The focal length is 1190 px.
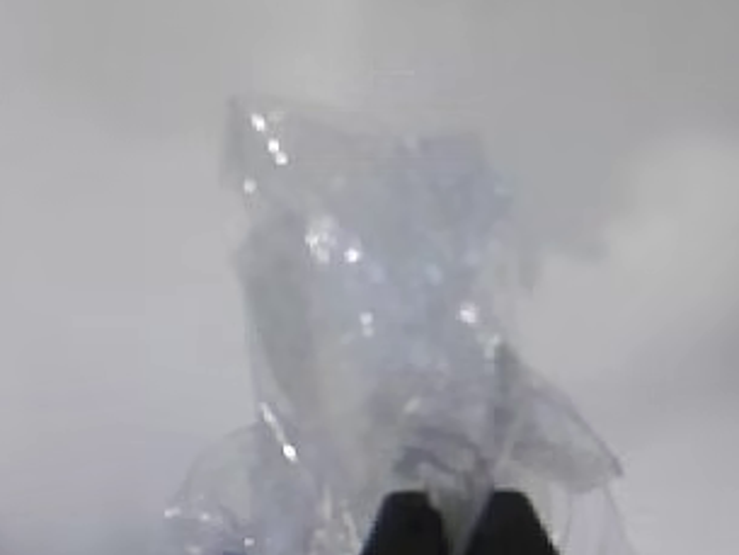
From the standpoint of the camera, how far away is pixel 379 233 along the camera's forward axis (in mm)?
235

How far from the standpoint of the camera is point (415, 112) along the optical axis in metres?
0.235

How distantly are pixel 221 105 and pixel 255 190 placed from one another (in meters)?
0.019

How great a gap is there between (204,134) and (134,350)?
0.165ft

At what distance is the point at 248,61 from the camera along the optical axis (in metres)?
0.245

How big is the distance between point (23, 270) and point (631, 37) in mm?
141

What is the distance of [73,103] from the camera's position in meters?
0.259

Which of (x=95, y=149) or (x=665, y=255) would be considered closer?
(x=665, y=255)

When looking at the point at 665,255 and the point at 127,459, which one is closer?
the point at 665,255

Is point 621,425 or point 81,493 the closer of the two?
point 621,425

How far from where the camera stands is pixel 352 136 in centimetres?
23.9

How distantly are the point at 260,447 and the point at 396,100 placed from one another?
0.079 meters

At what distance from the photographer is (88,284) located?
265 mm

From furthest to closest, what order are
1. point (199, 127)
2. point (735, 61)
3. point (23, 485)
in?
point (23, 485)
point (199, 127)
point (735, 61)

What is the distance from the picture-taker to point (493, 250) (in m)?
0.233

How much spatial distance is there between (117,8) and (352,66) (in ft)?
0.174

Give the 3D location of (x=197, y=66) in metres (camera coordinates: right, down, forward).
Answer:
(-0.035, -0.043, 0.248)

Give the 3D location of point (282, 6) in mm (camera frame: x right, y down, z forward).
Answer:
(-17, -54, 241)

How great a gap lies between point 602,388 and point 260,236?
3.01 inches

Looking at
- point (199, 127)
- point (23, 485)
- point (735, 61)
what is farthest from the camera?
point (23, 485)

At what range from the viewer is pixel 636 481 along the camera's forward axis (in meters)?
0.231

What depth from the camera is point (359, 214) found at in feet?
0.778

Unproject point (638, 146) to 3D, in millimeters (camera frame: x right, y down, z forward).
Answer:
(51, -25, 222)
